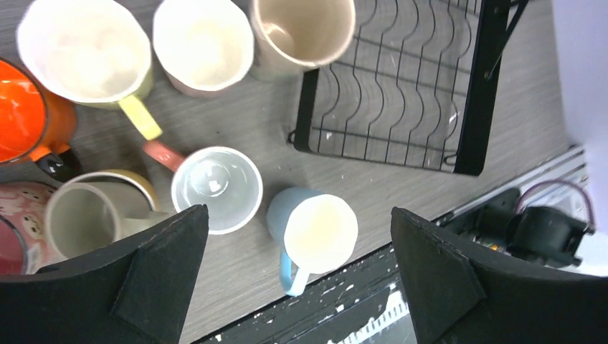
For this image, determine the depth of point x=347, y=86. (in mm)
434
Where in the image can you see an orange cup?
x=26, y=118
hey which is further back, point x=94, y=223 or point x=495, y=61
point x=495, y=61
